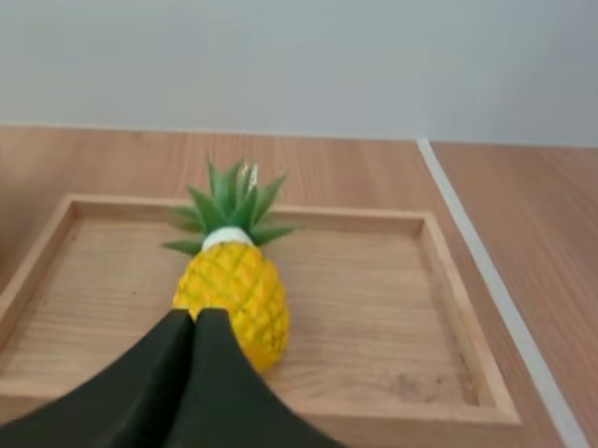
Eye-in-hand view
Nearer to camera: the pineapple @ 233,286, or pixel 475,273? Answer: the pineapple @ 233,286
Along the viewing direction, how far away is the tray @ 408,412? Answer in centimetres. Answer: 23.7 centimetres
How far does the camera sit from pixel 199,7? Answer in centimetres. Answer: 41.1 centimetres
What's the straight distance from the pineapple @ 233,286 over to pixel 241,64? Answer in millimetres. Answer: 276 millimetres
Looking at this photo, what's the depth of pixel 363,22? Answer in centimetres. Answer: 42.6 centimetres
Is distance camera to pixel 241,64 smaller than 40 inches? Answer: yes
